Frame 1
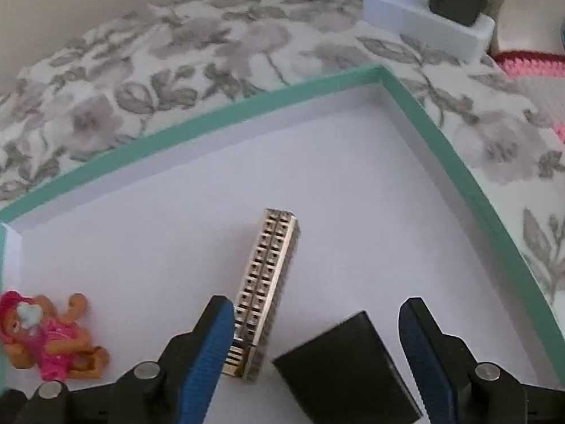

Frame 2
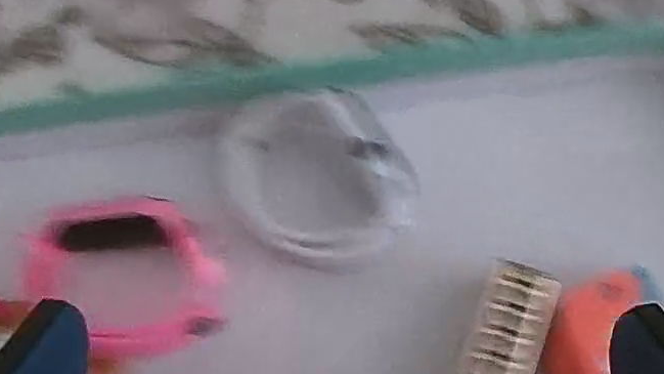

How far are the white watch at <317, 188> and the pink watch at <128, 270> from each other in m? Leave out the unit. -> 0.069
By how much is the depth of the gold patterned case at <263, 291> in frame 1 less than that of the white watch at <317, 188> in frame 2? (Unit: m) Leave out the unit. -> 0.059
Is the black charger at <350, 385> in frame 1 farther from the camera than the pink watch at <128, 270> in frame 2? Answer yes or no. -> no
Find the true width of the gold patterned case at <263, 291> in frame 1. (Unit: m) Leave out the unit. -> 0.018
